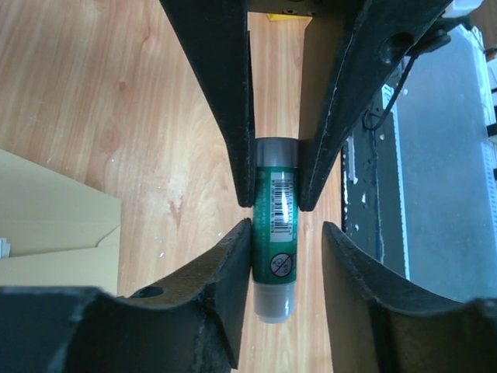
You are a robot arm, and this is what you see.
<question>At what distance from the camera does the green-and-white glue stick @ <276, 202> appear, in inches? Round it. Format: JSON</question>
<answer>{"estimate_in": 5}</answer>
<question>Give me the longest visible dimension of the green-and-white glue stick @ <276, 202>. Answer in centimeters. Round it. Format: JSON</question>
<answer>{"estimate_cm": 7}</answer>
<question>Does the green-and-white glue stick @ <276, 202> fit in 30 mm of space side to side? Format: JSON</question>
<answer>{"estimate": true}</answer>
